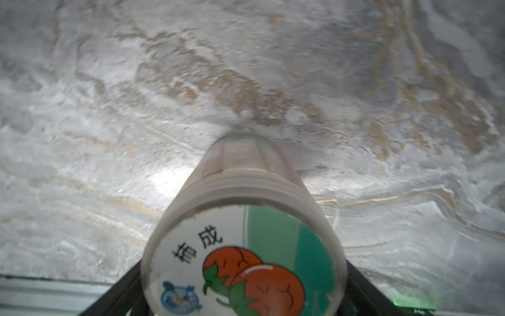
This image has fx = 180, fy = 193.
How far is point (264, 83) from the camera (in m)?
0.14
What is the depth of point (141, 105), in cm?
14.7
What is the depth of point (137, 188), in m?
0.17
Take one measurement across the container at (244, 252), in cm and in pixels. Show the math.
Actual span ≈ 6.4 cm
Edge pixels: (157, 225), (329, 225)
Span in the image = 329 − 157 = 172 px
